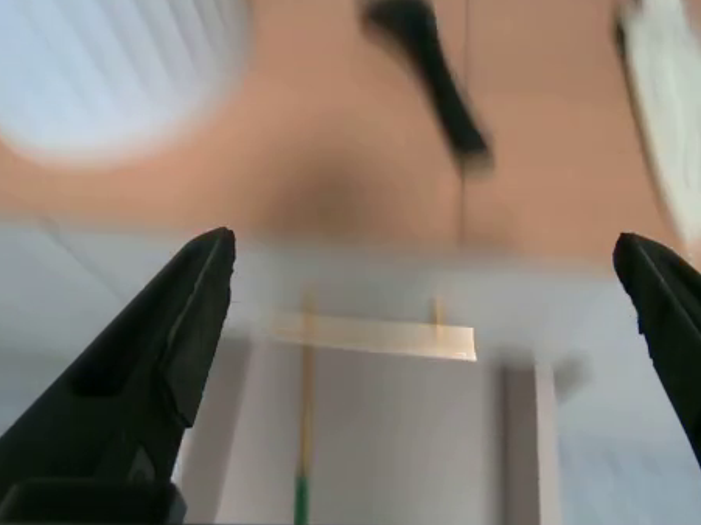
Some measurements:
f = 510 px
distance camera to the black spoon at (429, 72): 28.9 cm
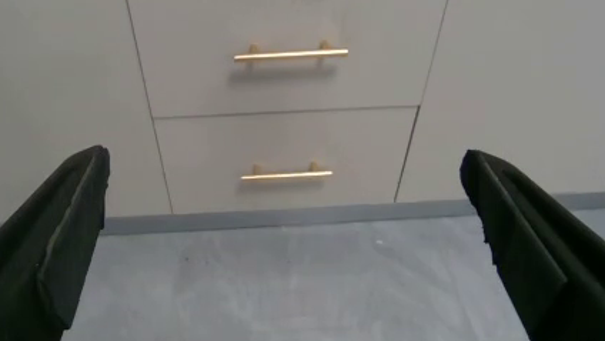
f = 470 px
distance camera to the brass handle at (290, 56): 63.8 cm
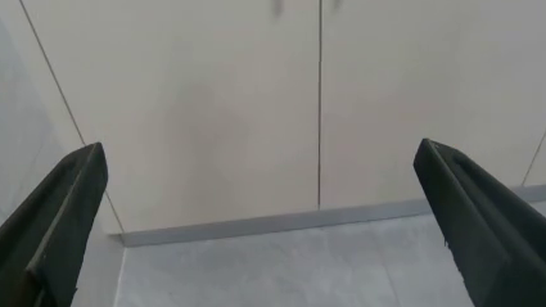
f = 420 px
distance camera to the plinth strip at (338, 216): 95.8 cm
